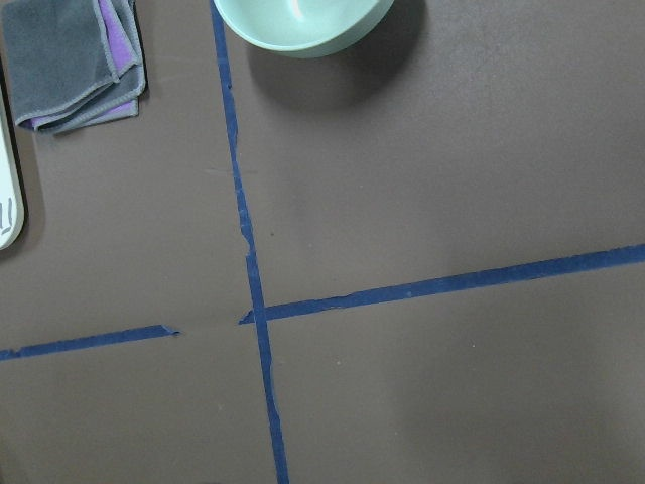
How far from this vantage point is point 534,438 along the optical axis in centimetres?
28.3

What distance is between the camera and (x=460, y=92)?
0.304m

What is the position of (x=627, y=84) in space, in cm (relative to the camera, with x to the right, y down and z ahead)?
(17.7, -9.1, 27.1)

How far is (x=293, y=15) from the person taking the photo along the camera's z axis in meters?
0.339

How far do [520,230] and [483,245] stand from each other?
0.078 ft

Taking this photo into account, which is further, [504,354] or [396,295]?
[396,295]

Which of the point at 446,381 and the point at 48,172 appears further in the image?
the point at 48,172

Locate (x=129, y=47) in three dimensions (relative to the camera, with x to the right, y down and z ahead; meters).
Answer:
(-0.163, -0.162, 0.391)

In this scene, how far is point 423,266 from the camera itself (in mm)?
308

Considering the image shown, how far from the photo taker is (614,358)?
0.269 metres

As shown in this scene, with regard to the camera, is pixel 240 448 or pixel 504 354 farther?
pixel 240 448

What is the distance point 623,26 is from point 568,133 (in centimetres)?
6.8

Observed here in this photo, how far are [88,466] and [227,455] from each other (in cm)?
14.3

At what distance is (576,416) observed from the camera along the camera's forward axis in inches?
10.83

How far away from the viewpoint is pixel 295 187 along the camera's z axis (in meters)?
0.343

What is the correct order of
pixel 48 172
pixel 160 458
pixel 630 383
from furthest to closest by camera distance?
1. pixel 48 172
2. pixel 160 458
3. pixel 630 383

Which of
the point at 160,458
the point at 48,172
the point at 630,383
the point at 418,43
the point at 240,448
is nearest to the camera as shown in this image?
the point at 630,383

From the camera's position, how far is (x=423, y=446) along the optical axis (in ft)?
1.000

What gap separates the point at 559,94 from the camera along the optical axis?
11.15 inches

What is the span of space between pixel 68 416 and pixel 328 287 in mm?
274

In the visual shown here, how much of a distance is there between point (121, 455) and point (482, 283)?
325mm

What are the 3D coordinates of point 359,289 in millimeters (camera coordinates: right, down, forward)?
(25, 34, 323)

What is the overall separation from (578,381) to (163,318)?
0.301 metres
